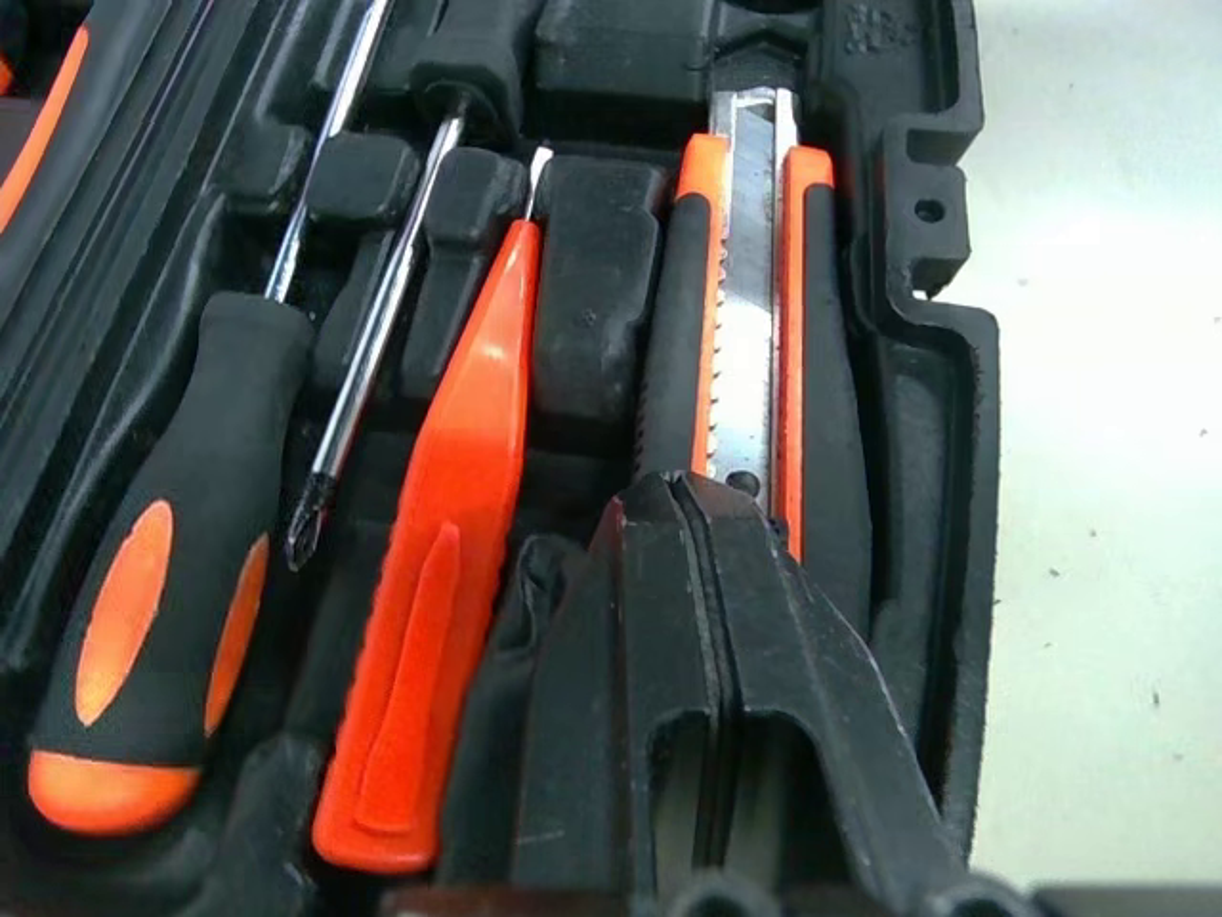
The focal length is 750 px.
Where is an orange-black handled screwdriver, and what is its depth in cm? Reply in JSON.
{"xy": [155, 631], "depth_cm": 10.5}
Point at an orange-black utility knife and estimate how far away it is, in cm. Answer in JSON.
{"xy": [743, 289], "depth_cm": 12.6}
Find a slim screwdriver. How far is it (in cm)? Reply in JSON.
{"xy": [375, 363], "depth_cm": 12.6}
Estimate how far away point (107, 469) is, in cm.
11.7
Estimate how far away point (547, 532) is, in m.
0.122
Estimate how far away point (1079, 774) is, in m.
0.123
